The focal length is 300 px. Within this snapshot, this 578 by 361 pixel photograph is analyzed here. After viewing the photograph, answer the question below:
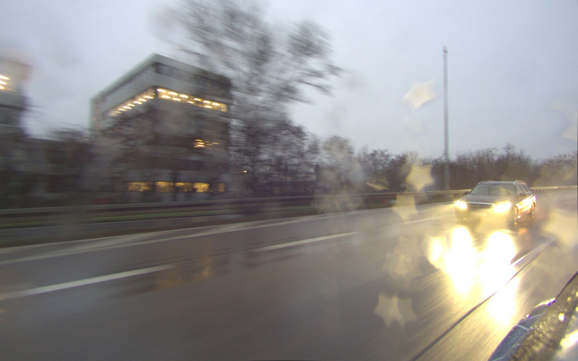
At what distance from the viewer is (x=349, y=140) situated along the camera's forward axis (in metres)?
44.0

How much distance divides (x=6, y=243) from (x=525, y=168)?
6144 cm

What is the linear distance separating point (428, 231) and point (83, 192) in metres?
27.0

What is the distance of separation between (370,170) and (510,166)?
19.5 metres

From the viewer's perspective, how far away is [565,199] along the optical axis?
2281 cm

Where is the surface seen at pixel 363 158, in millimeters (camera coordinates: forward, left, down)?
(56056, -14628, -3419)

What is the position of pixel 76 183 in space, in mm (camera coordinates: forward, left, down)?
(27268, 19018, 580)

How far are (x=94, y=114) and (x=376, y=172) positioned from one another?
6000 centimetres

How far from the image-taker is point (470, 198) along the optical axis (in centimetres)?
1072

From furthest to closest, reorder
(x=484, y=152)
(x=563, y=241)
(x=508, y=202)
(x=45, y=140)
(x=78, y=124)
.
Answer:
1. (x=484, y=152)
2. (x=78, y=124)
3. (x=45, y=140)
4. (x=508, y=202)
5. (x=563, y=241)

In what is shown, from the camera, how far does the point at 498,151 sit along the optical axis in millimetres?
42298

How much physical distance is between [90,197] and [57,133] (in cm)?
538

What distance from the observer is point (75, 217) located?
7.69 metres

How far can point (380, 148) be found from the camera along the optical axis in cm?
5710

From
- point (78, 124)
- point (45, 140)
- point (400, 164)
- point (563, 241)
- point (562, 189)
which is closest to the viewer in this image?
point (563, 241)

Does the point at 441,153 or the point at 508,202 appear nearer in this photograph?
the point at 508,202

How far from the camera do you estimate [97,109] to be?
64.3 m

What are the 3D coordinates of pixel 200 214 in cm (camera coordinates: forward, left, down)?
(2406, 684, 287)

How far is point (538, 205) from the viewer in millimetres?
12584

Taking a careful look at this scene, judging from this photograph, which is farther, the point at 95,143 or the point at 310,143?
the point at 310,143

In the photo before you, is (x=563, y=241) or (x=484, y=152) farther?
(x=484, y=152)

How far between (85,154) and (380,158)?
45.2 metres

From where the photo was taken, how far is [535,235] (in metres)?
8.06
